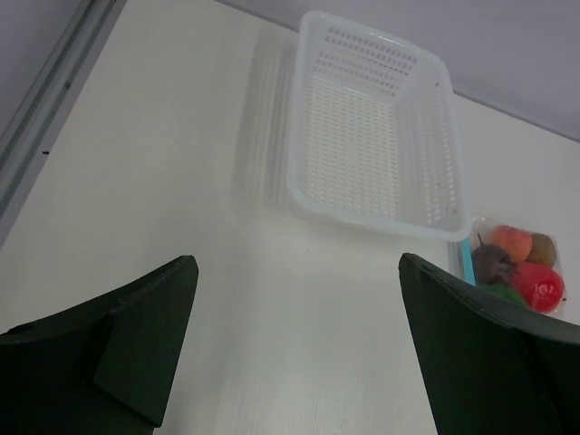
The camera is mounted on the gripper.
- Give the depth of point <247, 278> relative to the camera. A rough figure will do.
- About 453 mm
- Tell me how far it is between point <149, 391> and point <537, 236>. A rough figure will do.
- About 661 mm
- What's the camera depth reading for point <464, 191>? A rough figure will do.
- About 498 mm
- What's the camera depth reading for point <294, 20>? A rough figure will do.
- About 665 mm
